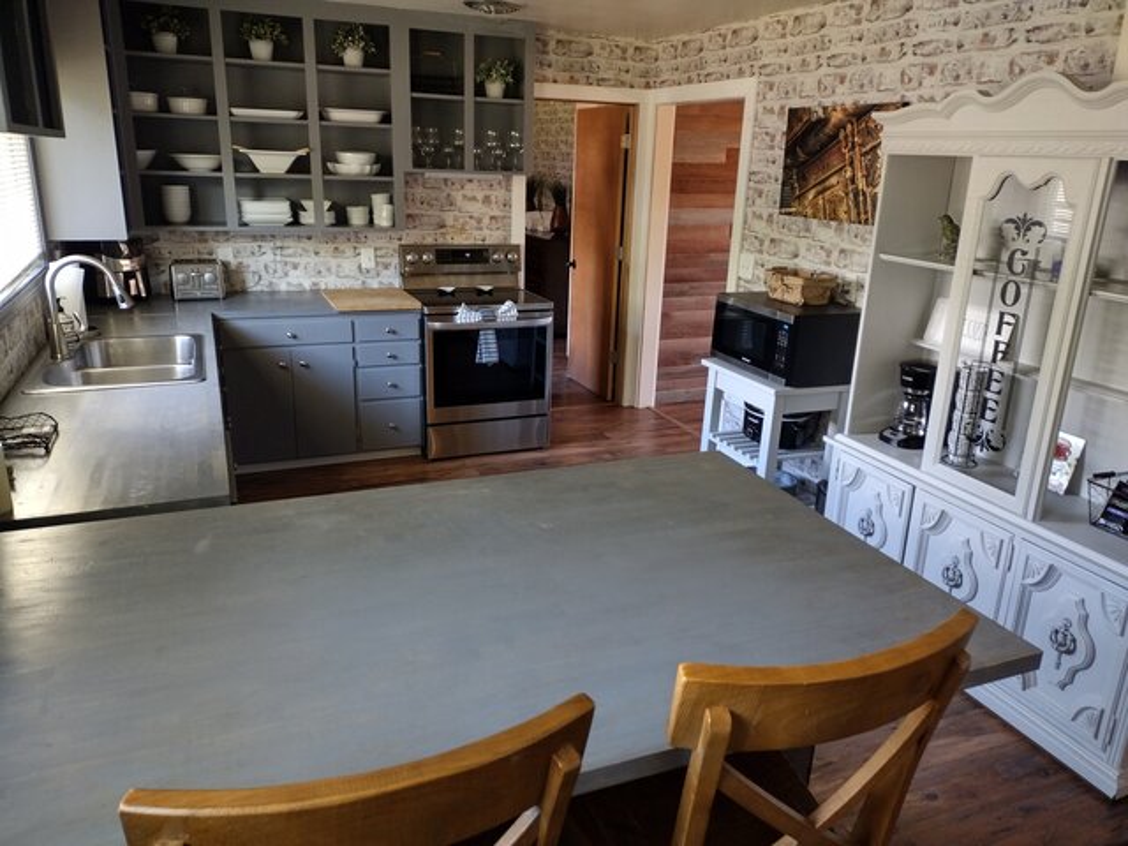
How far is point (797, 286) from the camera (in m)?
4.011
